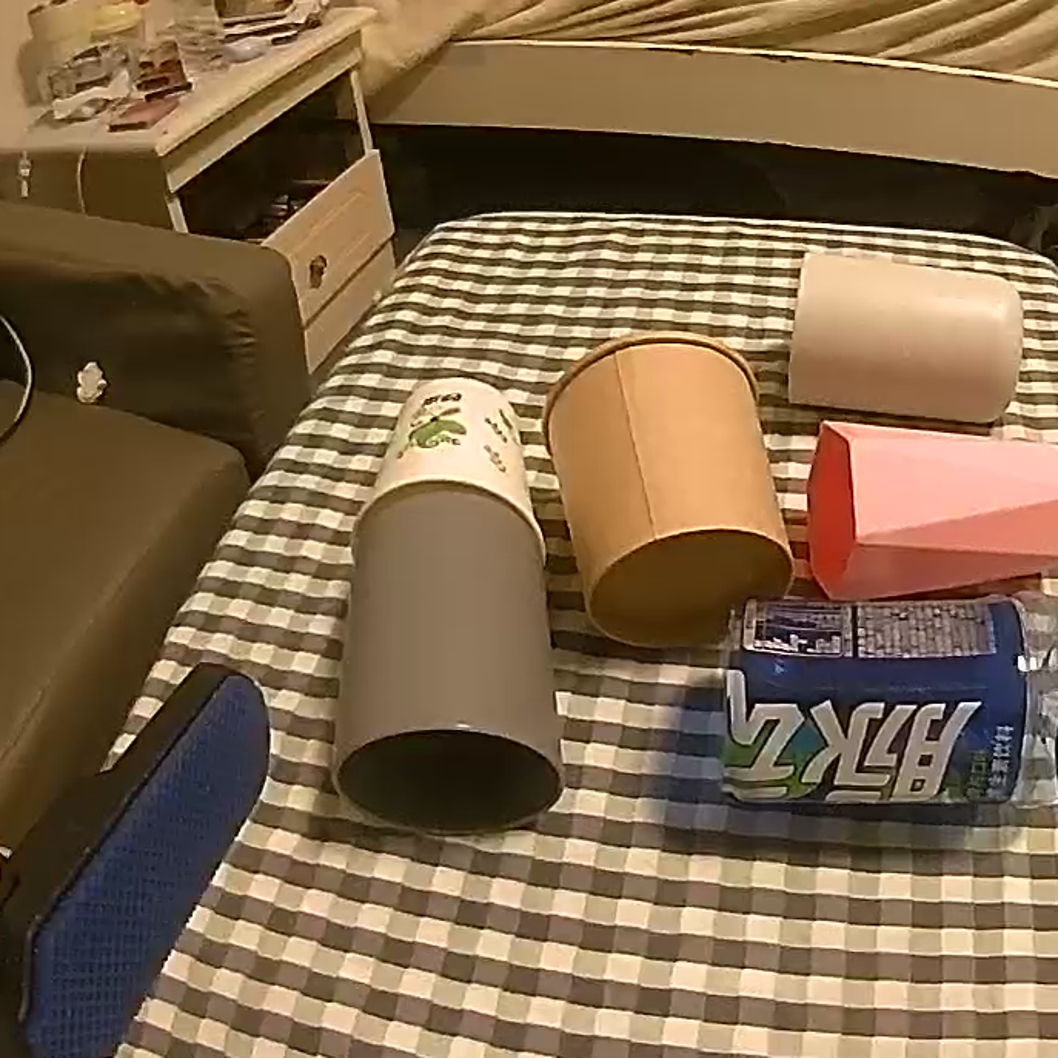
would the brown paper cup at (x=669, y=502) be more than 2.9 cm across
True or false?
True.
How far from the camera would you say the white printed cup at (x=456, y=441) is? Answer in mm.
347 mm.
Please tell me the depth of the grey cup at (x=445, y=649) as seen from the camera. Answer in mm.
268 mm.
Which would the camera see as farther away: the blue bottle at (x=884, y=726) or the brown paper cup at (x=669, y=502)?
The brown paper cup.
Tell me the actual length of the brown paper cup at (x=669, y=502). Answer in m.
0.116 m.
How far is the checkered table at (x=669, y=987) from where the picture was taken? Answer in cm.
24.5 cm.
